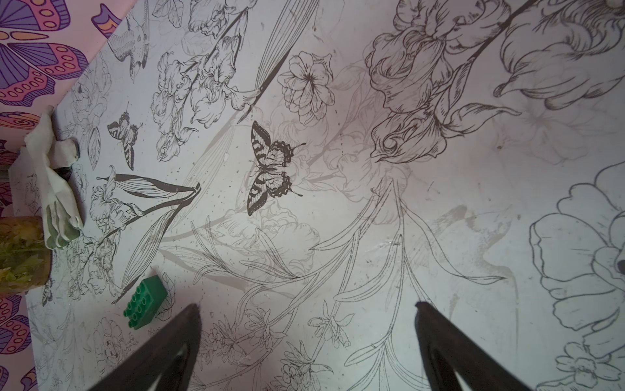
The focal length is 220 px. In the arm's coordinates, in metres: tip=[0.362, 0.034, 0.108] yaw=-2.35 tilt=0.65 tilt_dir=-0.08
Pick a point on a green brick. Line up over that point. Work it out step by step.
Green brick: at (150, 294)
Where the gripper would land: (360, 258)
Error right in the picture ≈ -0.263 m
Error up in the picture ≈ -0.072 m
Picture right, in the arm's axes = (cos(yaw), sin(yaw)) = (cos(-2.35), sin(-2.35)) = (-0.703, -0.711)
Picture up, in the arm's axes = (-sin(yaw), cos(yaw)) = (0.711, -0.703)
Move = error right * picture right + error up * picture up = -0.263 * (-0.703, -0.711) + (-0.072) * (0.711, -0.703) = (0.134, 0.238) m
Goal = tip + move = (0.362, 0.034) + (0.134, 0.238) = (0.496, 0.272) m
Length of the move = sqrt(0.134^2 + 0.238^2) = 0.273 m
Already lined up (within 0.02 m)? 0.273 >= 0.02, so no
